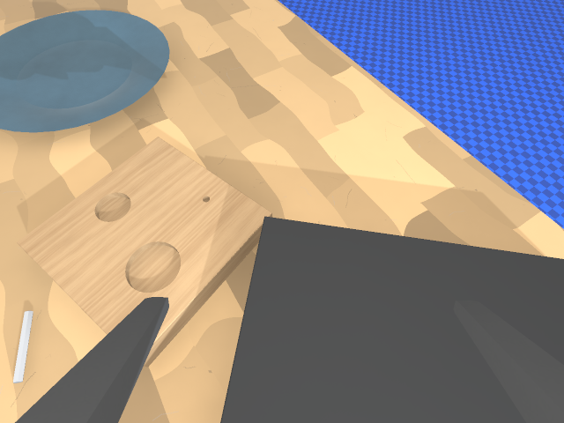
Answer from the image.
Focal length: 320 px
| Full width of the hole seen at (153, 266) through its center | 4.0 cm |
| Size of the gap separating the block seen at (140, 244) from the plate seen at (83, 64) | 6.4 cm |
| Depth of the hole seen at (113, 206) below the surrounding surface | 0.7 cm |
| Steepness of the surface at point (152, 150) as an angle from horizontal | 0° |
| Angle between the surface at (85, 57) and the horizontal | 0° |
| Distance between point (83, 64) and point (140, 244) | 28.1 cm |
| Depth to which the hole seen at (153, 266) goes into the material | 0.7 cm |
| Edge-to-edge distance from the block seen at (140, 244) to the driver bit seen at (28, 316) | 2.6 cm |
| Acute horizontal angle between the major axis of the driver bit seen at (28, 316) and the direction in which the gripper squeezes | 76° |
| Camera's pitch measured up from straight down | 31° |
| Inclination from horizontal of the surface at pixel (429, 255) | 0° |
